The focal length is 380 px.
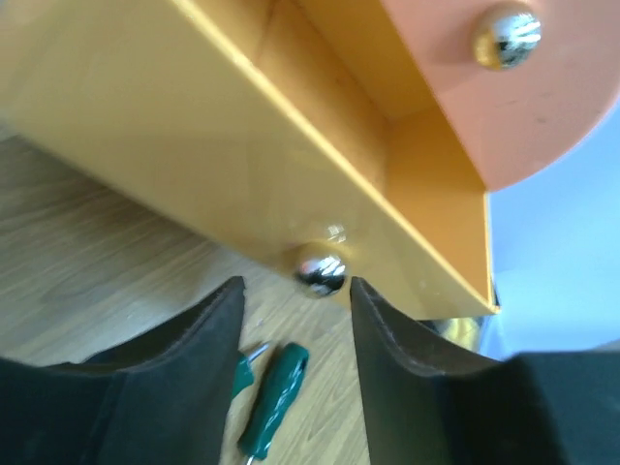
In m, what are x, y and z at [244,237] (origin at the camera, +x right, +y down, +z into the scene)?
(-0.026, 0.000, 0.146)

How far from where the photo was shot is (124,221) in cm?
22.7

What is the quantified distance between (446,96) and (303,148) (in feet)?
0.353

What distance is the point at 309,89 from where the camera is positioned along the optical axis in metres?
0.222

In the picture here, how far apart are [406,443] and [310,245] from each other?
0.086 m

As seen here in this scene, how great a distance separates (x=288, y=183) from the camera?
0.111m

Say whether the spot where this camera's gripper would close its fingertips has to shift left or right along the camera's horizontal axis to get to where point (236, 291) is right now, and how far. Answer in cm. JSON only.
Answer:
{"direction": "left", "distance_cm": 2.0}

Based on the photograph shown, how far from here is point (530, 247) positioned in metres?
0.763

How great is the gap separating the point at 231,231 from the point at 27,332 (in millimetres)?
125

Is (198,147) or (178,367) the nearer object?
(178,367)

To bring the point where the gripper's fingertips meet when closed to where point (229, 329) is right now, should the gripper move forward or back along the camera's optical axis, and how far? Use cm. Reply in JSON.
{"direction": "back", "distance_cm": 3.0}

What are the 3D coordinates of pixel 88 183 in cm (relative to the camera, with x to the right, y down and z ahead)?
(-12.7, -3.0, 21.3)

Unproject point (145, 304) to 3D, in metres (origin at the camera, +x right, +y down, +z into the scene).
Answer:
(-0.102, 0.041, 0.230)

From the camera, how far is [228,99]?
0.279 ft

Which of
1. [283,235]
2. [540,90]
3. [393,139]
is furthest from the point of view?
[393,139]

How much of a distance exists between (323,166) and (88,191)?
0.560 ft

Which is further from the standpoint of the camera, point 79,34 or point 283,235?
point 283,235

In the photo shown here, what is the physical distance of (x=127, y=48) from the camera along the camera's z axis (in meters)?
0.076

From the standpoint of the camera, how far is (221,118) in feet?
0.298

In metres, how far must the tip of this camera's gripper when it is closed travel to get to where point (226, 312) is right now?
0.039

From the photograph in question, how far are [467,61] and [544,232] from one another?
0.701 m

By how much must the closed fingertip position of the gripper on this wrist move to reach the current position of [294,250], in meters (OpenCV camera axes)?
(-0.001, -0.013, 0.002)

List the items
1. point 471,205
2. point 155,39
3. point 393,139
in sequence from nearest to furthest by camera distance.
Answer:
point 155,39, point 471,205, point 393,139

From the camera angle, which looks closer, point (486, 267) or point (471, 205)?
point (486, 267)

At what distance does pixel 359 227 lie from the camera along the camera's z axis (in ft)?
0.433

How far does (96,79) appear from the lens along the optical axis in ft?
0.279

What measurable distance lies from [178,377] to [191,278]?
0.620ft
